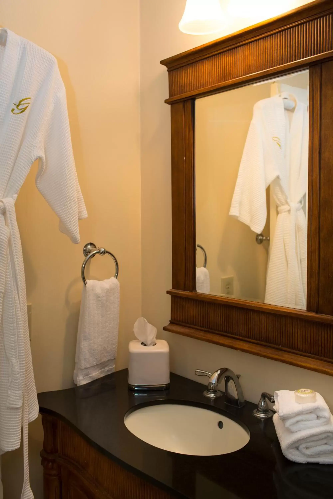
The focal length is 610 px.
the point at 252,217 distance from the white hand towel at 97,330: 0.64 m
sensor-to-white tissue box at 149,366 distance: 2.01 m
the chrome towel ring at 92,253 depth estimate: 2.06 m
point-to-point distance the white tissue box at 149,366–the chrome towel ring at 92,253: 0.42 m
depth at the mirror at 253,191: 1.90 m
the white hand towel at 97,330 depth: 2.04 m
